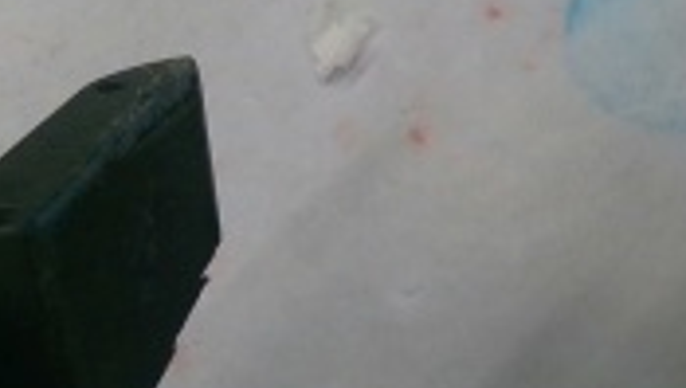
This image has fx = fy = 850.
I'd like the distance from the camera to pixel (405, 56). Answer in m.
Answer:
Depth: 0.162 m.
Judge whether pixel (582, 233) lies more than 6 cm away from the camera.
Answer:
Yep
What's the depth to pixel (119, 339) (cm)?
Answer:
Maybe 8.8 cm.
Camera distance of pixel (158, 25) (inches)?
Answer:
The camera is 7.6 in from pixel (158, 25).
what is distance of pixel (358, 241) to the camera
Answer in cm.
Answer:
14.6 cm or so.
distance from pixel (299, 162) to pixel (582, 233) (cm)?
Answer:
Around 5.5 cm, point to point.
